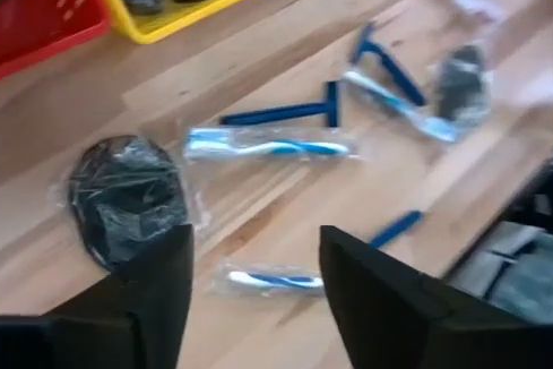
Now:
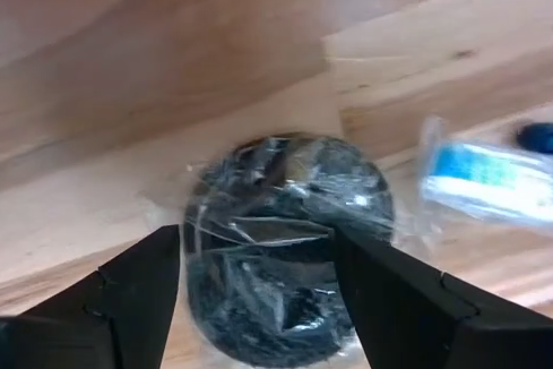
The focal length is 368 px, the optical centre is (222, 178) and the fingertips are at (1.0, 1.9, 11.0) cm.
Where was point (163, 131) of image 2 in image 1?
[48, 154]
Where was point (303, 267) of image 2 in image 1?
[142, 203]
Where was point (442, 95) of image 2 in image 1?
[181, 111]
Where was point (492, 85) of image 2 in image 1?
[201, 103]
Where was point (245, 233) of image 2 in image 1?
[101, 185]
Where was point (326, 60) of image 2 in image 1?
[125, 105]
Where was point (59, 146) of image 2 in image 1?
out of view
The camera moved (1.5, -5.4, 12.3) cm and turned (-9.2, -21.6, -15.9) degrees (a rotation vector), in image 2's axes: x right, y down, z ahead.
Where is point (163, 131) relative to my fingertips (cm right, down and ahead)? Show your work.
Same point in image 1: (48, 154)
Lens distortion: small
Without the rotation = (48, 154) rotated by (9.2, 21.6, 15.9) degrees = (214, 73)
Shift in y = 73 - 131 = -58 px
Pixels from centre = 73 - 178 = -105 px
Depth = (focal length * move down - pixels from centre * move ahead) / shift = (368 * (-5.4) - (-105) * 12.3) / (-58) = (-1987.2 - (-1291.5)) / (-58) = -695.7 / (-58) = 12.0 cm
Right of the camera = (x - centre x) * depth / focal length = (163 - 222) * 12.0 / 368 = -1.9 cm
Down from the camera = (y - centre y) * depth / focal length = (131 - 178) * 12.0 / 368 = -1.5 cm
Offset = (right, down, depth) - fingertips = (-1.9, -1.5, 12.0) - (1.0, 1.9, 11.0) = (-2.9, -3.4, 1.0) cm
Between the fingers? no
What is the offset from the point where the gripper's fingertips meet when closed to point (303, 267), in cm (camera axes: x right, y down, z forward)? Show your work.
Same point in image 1: (142, 203)
Lens distortion: small
Without the rotation = (142, 203) rotated by (9.2, 21.6, 15.9) degrees = (285, 140)
Shift in y = 140 - 267 = -127 px
Pixels from centre = 140 - 178 = -38 px
Depth = (focal length * move down - pixels from centre * move ahead) / shift = (368 * (-5.4) - (-38) * 12.3) / (-127) = (-1987.2 - (-467.4)) / (-127) = -1519.8 / (-127) = 12.0 cm
Right of the camera = (x - centre x) * depth / focal length = (303 - 222) * 12.0 / 368 = 2.6 cm
Down from the camera = (y - centre y) * depth / focal length = (267 - 178) * 12.0 / 368 = 2.9 cm
Offset = (right, down, depth) - fingertips = (2.6, 2.9, 12.0) - (1.0, 1.9, 11.0) = (1.6, 1.0, 1.0) cm
Between the fingers? maybe
